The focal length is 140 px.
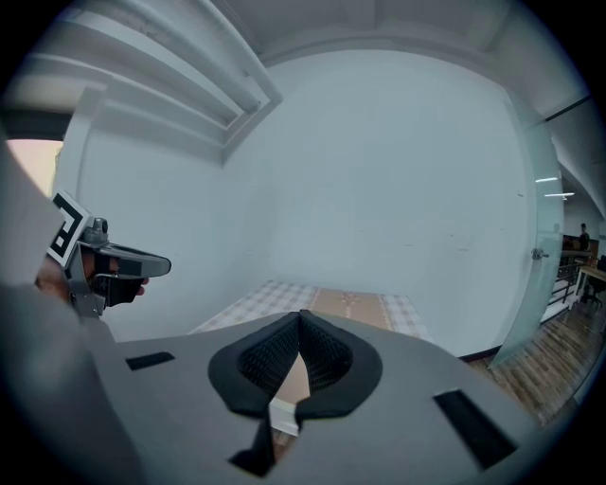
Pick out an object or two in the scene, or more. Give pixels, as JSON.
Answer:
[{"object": "rail", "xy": [281, 416]}]

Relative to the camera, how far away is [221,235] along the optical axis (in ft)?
3.486

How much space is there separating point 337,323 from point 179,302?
1046mm

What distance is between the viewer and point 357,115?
2.195 feet

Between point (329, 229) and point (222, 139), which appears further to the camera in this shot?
point (222, 139)

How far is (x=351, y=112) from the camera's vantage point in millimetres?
675

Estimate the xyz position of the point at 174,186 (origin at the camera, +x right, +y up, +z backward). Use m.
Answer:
(-0.756, 0.320, -0.663)

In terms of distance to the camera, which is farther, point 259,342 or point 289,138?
point 289,138

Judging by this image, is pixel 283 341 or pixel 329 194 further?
pixel 329 194

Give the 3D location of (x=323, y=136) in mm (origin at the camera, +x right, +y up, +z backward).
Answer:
(131, 616, -749)

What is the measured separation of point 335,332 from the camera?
0.075 metres

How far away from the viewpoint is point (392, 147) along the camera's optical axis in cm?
64.4

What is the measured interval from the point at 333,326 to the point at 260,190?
959 mm

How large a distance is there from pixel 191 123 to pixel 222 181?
48.9cm

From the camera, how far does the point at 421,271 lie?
2.187 ft

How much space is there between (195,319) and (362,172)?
141.9cm

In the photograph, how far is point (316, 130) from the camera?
0.754 m

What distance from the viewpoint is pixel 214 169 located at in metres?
0.934
